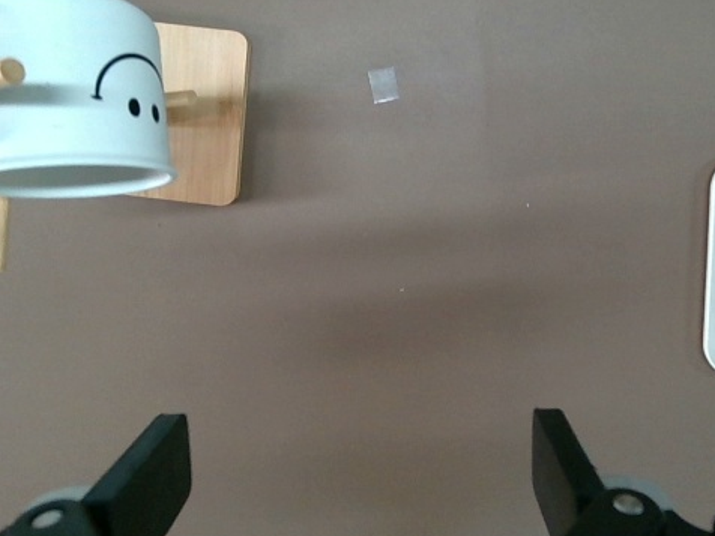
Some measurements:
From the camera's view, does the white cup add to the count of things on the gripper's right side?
no
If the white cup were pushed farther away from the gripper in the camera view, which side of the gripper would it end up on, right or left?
left
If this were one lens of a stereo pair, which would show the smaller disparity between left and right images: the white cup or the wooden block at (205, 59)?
the wooden block
